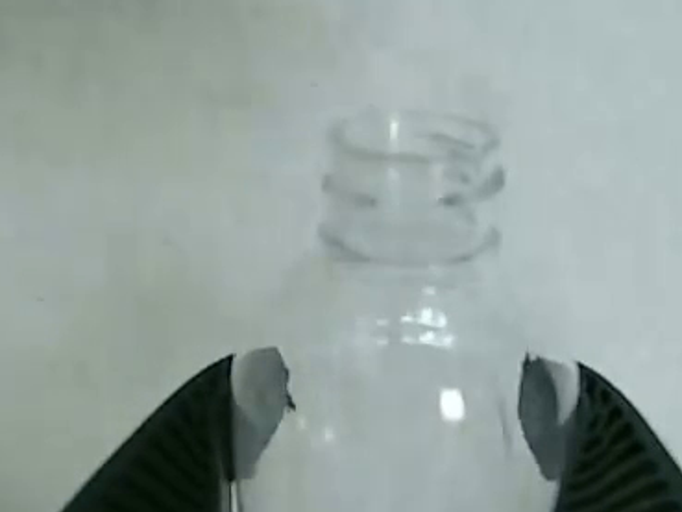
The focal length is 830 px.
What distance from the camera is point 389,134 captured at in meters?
0.191

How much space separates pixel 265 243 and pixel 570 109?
7.8cm

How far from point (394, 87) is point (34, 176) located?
0.281 ft

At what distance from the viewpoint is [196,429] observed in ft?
0.382

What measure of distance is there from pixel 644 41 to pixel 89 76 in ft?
0.401

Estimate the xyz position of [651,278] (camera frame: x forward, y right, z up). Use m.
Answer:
(0.198, 0.076, -0.005)

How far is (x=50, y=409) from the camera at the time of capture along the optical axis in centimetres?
22.2

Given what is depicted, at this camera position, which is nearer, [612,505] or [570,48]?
[612,505]

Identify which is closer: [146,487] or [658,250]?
[146,487]

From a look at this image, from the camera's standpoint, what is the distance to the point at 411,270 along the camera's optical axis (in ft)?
0.644

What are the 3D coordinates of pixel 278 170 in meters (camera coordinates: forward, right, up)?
(0.197, -0.014, 0.020)

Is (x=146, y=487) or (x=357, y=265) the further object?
(x=357, y=265)

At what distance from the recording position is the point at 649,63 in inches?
7.12

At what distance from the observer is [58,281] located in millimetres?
210

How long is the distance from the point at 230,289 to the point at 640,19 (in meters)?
0.113

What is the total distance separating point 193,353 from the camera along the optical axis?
8.42 inches

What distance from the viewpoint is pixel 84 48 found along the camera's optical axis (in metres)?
0.191

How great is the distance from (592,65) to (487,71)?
2.3 centimetres

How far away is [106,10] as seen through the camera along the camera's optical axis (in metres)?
0.187

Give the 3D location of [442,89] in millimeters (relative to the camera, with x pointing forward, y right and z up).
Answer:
(187, 23, 37)

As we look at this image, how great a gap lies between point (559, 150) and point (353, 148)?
0.155ft
